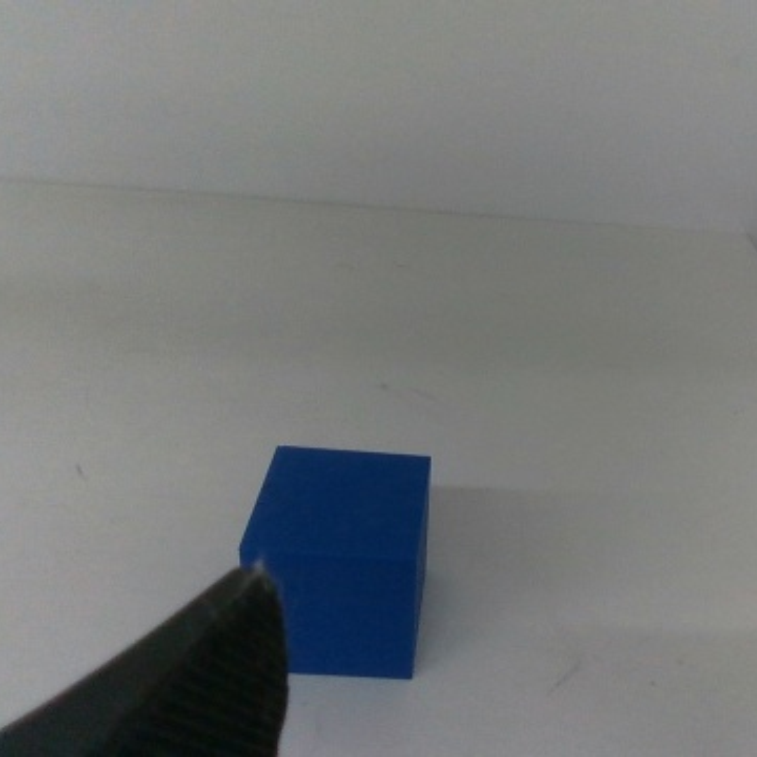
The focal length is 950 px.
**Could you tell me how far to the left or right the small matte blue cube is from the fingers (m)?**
The left/right gap between the gripper fingers and the small matte blue cube measures 0.062 metres left.

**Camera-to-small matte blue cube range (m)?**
The scene depth at the small matte blue cube is 0.275 metres.

